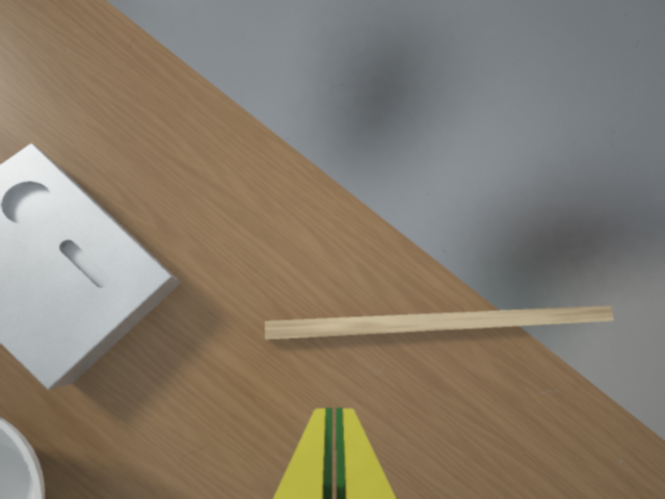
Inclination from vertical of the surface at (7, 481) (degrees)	90 deg
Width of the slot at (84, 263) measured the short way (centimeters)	0.7 centimetres
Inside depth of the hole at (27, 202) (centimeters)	0.4 centimetres
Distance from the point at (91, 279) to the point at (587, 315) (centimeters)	26.8 centimetres
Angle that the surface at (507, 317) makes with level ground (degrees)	0 deg
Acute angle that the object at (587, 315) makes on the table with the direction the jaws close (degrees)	3 deg
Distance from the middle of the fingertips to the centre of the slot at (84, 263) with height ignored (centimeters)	11.2 centimetres
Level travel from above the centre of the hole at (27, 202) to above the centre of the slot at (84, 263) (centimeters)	3.9 centimetres
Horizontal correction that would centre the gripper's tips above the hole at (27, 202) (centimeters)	14.9 centimetres
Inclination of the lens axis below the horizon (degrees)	74 deg
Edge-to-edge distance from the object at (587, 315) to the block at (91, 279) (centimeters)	4.8 centimetres
